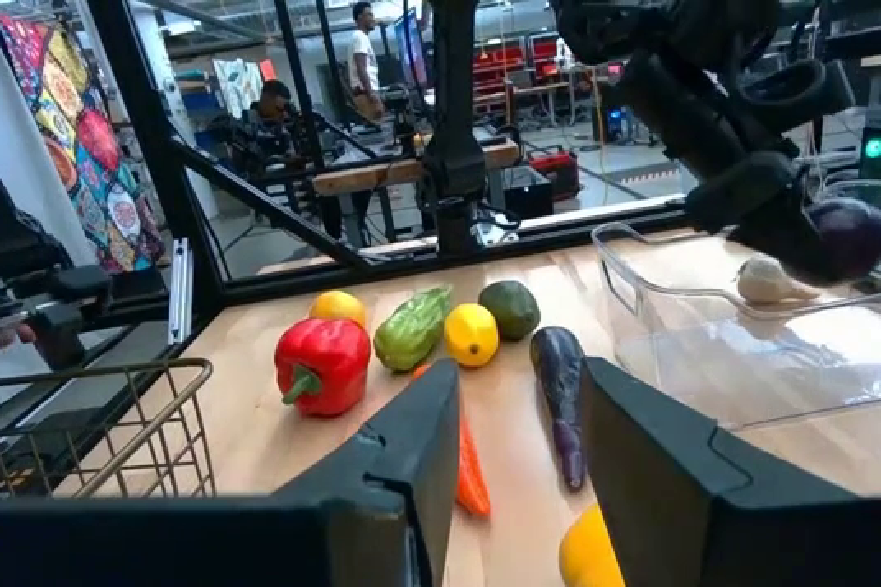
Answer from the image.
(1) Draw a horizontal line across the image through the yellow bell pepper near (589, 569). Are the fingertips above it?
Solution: Yep
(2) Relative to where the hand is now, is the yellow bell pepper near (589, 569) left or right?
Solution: Right
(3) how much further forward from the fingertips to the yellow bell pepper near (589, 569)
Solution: 6.3 centimetres
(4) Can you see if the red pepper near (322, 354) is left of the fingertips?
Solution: Yep
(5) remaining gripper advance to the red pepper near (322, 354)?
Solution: 27.9 centimetres
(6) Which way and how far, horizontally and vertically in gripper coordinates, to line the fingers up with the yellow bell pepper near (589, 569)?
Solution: Right by 4.0 centimetres; down by 11.8 centimetres
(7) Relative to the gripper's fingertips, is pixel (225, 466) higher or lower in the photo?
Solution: Lower
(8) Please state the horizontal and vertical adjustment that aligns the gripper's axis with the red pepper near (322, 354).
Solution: Left by 11.9 centimetres; down by 13.0 centimetres
